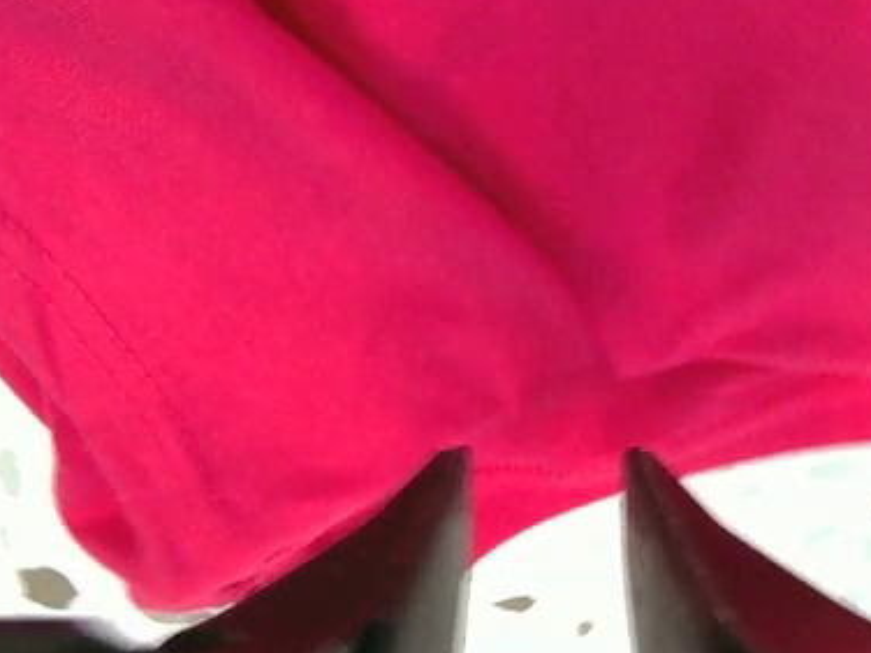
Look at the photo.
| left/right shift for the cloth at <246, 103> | 48 millimetres left |
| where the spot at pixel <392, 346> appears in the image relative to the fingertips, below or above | above |
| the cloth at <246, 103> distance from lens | 148 millimetres |
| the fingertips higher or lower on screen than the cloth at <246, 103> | lower |
